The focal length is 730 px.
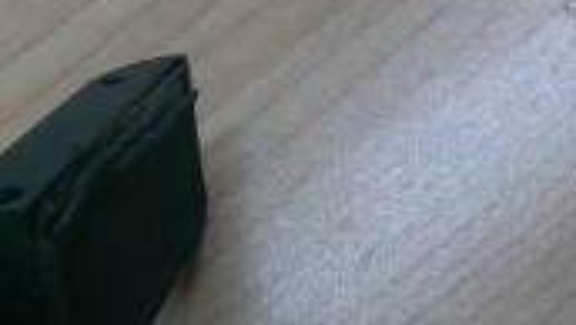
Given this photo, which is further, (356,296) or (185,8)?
(185,8)

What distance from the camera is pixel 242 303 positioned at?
0.10m

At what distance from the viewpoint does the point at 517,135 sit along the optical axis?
10.3 centimetres

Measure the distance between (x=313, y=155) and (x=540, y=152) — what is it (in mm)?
33

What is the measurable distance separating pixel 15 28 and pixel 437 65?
0.07 metres

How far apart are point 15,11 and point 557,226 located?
0.09 meters

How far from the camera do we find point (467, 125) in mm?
105

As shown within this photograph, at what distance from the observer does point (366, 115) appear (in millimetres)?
109

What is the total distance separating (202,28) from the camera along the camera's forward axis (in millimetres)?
119

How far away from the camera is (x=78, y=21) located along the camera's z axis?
123 mm

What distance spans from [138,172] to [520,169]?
2.06 inches

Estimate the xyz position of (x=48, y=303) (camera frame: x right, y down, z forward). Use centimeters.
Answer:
(-2.0, 1.2, 7.1)

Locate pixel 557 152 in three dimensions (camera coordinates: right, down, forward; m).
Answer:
(0.039, -0.001, 0.101)

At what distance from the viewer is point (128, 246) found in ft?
0.27

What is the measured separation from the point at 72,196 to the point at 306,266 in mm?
38

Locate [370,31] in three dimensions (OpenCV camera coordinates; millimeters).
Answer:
(13, -21, 114)

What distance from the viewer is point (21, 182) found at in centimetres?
7.1

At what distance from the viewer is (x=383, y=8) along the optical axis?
4.52 inches
